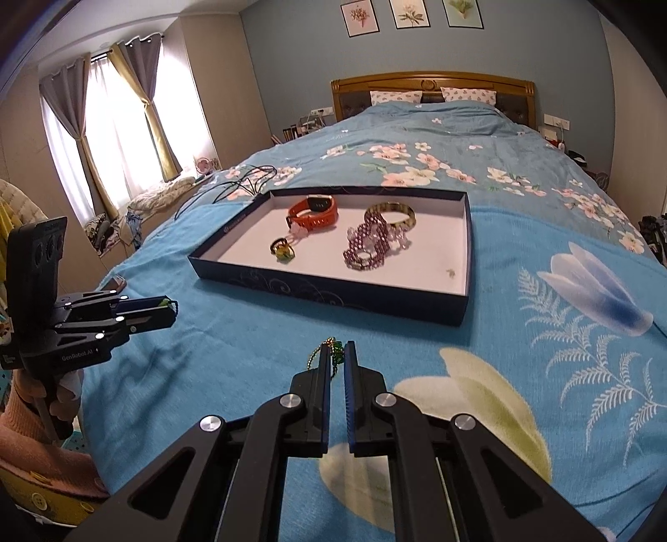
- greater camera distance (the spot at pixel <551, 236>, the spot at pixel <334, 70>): The spot at pixel <334, 70>.
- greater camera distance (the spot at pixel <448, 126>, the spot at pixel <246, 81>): The spot at pixel <246, 81>.
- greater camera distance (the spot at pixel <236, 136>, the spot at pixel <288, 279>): The spot at pixel <236, 136>.
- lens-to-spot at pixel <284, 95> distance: 2.15 m.
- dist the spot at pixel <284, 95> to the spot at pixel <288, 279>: 2.89 m.
